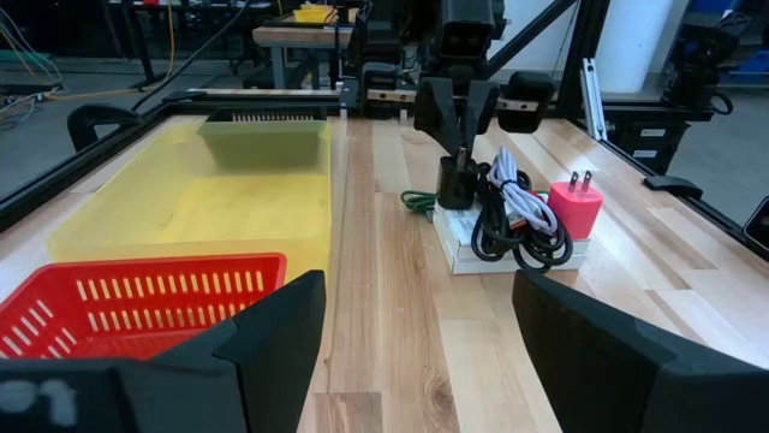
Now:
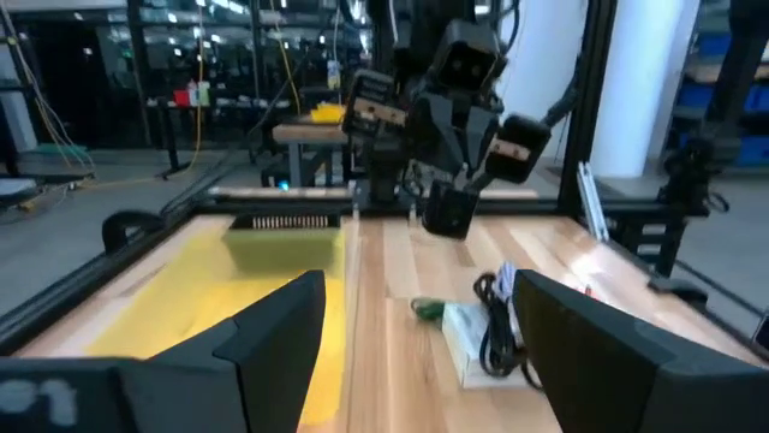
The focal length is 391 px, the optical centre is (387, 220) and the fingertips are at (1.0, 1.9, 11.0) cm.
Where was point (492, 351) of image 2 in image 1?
[484, 236]
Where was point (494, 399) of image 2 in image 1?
[484, 282]
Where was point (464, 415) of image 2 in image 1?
[454, 299]
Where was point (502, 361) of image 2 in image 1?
[495, 244]
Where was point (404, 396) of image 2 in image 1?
[393, 281]
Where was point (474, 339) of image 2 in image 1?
[465, 226]
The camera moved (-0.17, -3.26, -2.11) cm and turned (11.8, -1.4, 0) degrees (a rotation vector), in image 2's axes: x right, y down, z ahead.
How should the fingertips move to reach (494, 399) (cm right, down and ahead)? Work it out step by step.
Same point in image 1: (484, 282)
Lens distortion: small
Corrected for the turn = (484, 282) rotated by (-11.8, 1.4, 0) degrees = (500, 369)
Shift in y = 369 - 399 = -30 px
Pixels from centre = 369 - 220 = 149 px
Depth = (focal length * move down - pixels from centre * move ahead) / shift = (391 * (-3.26) - 149 * (-2.11)) / (-30) = (-1274.66 - (-314.39)) / (-30) = -960.27 / (-30) = 32.0 cm
Right of the camera: about 8.8 cm
Down from the camera: about 14.8 cm
From the fingertips = (right, down, depth) - fingertips = (8.8, 14.8, 32.0) - (1.0, 1.9, 11.0) = (7.8, 12.9, 21.0) cm
Between the fingers? no
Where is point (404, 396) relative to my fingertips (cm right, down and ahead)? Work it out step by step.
Same point in image 1: (393, 281)
Lens distortion: small
Corrected for the turn = (393, 281) rotated by (-11.8, 1.4, 0) degrees = (403, 368)
Shift in y = 368 - 396 = -28 px
Pixels from centre = 368 - 220 = 148 px
Depth = (focal length * move down - pixels from centre * move ahead) / shift = (391 * (-3.26) - 148 * (-2.11)) / (-28) = (-1274.66 - (-312.28)) / (-28) = -962.38 / (-28) = 34.4 cm
Right of the camera = (x - centre x) * depth / focal length = (404 - 387) * 34.4 / 391 = 1.5 cm
Down from the camera = (y - centre y) * depth / focal length = (396 - 220) * 34.4 / 391 = 15.5 cm
From the fingertips = (right, down, depth) - fingertips = (1.5, 15.5, 34.4) - (1.0, 1.9, 11.0) = (0.5, 13.6, 23.4) cm
Between the fingers? no
